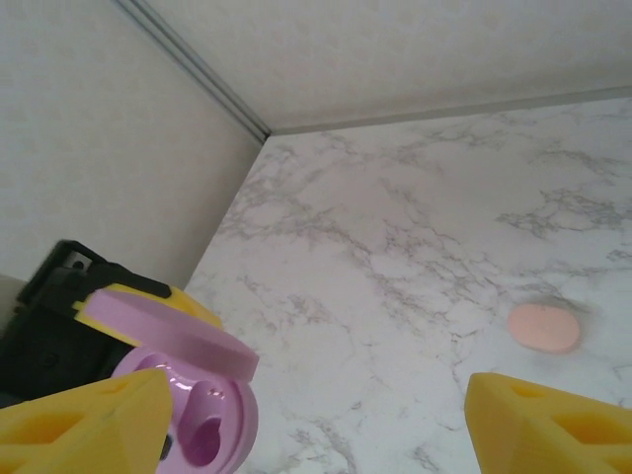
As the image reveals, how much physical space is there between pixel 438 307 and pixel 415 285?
1.67 inches

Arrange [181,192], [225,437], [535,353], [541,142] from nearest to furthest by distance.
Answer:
[225,437], [535,353], [541,142], [181,192]

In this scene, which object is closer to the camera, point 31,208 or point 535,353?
point 535,353

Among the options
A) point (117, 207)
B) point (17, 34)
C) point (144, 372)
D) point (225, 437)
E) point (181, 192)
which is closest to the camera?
point (144, 372)

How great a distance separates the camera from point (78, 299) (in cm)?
16.1

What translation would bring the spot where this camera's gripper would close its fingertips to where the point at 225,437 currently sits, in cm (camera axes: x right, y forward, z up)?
(-3.0, 2.8, -2.8)

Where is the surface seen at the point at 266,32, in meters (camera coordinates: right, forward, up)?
(-0.084, 0.627, 0.335)

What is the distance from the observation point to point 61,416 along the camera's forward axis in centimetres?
7.0

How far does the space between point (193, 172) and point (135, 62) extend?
23.1 centimetres

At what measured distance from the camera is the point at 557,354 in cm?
35.3

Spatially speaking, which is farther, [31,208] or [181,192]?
[181,192]

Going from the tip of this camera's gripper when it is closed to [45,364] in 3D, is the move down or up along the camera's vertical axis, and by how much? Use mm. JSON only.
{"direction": "down", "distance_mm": 20}

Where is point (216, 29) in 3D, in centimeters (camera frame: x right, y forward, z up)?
(-17.7, 67.2, 36.5)

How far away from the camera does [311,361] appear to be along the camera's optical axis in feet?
1.67

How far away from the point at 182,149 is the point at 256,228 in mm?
247

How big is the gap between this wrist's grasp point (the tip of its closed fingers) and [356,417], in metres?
0.39

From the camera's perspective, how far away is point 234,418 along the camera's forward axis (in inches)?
4.85

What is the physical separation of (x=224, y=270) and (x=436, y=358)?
0.44 meters

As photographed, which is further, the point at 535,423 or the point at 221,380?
the point at 221,380

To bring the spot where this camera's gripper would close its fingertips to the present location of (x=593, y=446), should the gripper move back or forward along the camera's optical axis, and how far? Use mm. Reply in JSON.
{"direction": "back", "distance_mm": 35}

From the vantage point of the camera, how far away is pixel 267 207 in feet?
2.45

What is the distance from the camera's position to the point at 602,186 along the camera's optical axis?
0.40 meters

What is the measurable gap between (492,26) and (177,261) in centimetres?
69.6

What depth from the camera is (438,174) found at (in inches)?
21.30

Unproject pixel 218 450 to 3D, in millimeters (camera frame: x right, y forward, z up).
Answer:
(-31, 122, -68)

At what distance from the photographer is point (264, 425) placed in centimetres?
50.4

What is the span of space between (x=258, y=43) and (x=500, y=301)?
559 millimetres
